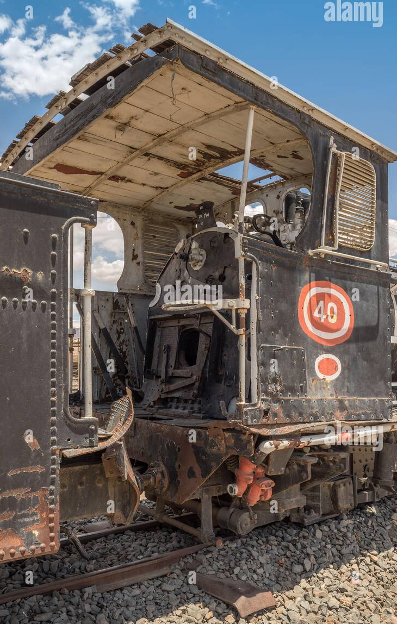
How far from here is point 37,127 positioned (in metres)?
4.71

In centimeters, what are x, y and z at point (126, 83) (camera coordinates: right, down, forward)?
(-53, -168, 387)

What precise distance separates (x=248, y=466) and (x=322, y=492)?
4.64 feet

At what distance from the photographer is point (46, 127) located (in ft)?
15.4

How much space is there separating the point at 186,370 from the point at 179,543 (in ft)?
5.40

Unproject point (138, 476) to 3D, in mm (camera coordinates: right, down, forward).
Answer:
(-512, 1414, 4460)

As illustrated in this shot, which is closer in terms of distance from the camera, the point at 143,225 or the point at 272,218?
the point at 272,218

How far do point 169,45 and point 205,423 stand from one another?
2948mm

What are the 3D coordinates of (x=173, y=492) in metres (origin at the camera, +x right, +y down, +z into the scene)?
(-0.22, 1.58, 4.55)

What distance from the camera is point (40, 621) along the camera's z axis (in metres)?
3.44

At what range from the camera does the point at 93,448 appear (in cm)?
300

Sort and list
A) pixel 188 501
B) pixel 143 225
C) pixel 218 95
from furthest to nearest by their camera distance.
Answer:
1. pixel 143 225
2. pixel 188 501
3. pixel 218 95

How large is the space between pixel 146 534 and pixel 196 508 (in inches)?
22.8

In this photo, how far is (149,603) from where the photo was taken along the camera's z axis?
382 cm

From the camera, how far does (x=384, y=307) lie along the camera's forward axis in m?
5.32

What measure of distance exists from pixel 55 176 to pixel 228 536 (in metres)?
4.04

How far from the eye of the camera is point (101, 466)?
11.0ft

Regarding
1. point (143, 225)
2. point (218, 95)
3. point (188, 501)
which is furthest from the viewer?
point (143, 225)

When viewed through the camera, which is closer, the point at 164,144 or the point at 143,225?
the point at 164,144

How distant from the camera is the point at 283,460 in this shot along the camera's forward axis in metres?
4.46

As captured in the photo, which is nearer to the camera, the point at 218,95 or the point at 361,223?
the point at 218,95

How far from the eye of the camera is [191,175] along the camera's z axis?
5.92 m

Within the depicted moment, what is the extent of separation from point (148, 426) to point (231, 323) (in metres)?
1.26
